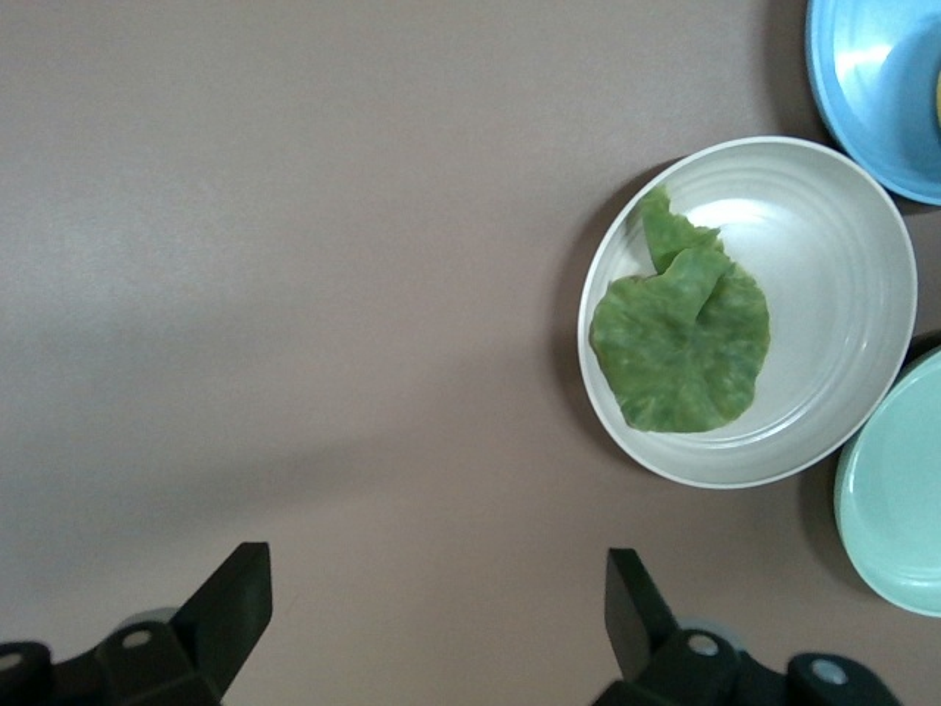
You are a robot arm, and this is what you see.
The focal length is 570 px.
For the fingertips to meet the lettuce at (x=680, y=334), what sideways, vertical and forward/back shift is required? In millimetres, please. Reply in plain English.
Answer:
Travel 125 millimeters right, 62 millimeters up and 163 millimeters forward.
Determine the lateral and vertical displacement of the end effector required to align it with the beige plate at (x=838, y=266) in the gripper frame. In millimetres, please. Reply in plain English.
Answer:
Move 223 millimeters right and 101 millimeters up.
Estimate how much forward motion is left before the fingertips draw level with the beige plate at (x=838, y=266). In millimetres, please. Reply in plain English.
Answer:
177 millimeters or so.
